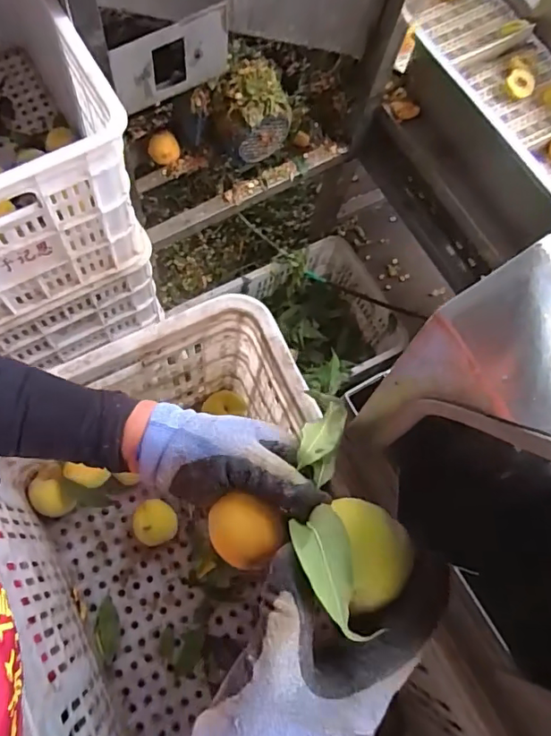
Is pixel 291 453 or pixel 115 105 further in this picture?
pixel 115 105

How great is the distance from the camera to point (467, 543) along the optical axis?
0.39 meters

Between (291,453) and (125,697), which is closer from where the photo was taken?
(291,453)

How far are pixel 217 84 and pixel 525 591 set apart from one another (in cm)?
106.2

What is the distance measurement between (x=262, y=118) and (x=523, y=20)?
0.74 metres

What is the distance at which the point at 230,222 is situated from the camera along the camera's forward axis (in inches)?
66.83

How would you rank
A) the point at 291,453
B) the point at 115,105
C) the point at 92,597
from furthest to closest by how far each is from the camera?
the point at 92,597
the point at 115,105
the point at 291,453

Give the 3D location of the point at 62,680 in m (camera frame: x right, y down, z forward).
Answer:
(-0.210, 0.303, 0.456)

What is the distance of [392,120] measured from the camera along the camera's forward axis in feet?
4.10

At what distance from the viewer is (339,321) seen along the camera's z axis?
1.55 meters

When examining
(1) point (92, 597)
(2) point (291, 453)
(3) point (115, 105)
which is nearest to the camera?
(2) point (291, 453)

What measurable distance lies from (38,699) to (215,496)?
0.25 m

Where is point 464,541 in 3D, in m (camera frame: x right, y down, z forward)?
(0.128, 0.125, 0.385)

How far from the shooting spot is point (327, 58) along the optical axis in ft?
4.30

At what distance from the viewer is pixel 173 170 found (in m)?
1.22

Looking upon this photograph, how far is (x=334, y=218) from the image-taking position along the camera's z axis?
171.2cm

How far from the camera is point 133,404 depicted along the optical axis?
362mm

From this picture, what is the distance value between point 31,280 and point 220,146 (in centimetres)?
62.5

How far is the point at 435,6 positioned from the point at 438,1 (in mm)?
24

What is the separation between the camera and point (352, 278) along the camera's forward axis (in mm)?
1501

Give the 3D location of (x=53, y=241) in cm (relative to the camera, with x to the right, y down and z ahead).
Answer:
(-31.1, -17.0, 67.1)

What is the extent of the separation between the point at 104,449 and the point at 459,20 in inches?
59.13
